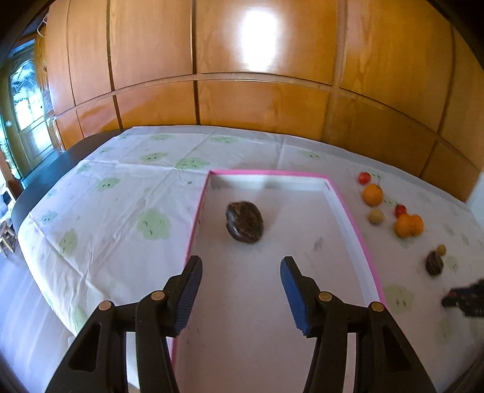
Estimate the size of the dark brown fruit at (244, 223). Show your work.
Physical size ≈ 4.4 cm
Opposite edges: (244, 201), (245, 242)
Apparent size = sqrt((245 - 244)^2 + (242 - 201)^2) = 41 px
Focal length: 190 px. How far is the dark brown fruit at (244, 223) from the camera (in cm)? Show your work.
Distance = focal length * physical size / apparent size = 190 * 4.4 / 41 = 20.4 cm
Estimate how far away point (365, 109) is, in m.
0.35
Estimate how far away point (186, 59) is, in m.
0.38
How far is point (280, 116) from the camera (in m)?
0.45
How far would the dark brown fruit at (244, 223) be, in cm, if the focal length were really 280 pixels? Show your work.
Distance = focal length * physical size / apparent size = 280 * 4.4 / 41 = 30.0 cm
